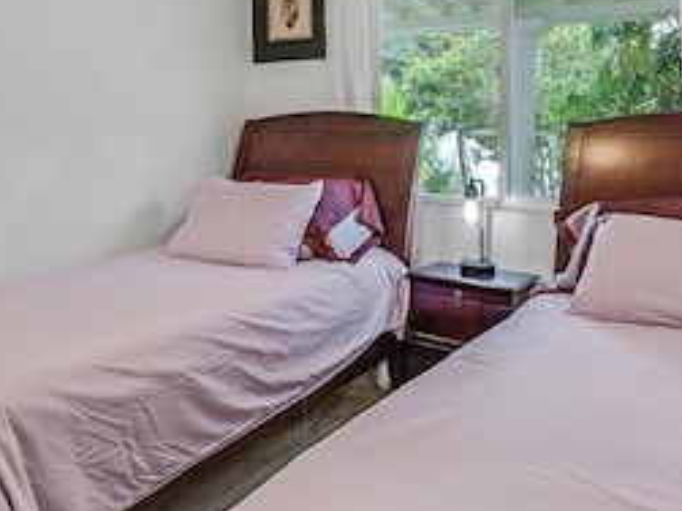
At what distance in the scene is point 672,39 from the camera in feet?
9.05

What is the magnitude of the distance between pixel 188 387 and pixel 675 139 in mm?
1952

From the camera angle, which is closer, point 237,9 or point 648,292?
point 648,292

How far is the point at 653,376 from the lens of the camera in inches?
63.9

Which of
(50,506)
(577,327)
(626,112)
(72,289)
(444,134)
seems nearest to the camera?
(50,506)

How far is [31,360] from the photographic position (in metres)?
1.70

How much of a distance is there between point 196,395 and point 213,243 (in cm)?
100

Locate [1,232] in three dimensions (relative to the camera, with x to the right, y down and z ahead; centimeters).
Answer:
(-135, -11, 268)

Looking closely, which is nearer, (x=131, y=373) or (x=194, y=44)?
(x=131, y=373)

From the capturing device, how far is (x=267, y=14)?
3.56m

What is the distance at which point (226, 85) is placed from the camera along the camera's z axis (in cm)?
369

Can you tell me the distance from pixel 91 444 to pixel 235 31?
2.64 meters

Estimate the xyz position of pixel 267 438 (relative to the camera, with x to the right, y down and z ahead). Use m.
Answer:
(-0.26, 0.62, 2.51)

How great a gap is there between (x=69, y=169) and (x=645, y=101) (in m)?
2.50

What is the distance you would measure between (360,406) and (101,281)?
119cm

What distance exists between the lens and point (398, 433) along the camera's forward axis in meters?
1.32

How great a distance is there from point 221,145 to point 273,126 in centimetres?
36

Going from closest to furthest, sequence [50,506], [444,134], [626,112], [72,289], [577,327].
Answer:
[50,506]
[577,327]
[72,289]
[626,112]
[444,134]

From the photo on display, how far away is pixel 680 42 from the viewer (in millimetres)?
2718

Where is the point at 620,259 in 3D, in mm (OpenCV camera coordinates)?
(856, -6, 2112)

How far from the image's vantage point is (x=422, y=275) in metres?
3.02

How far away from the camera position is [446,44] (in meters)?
3.31

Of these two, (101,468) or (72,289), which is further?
(72,289)
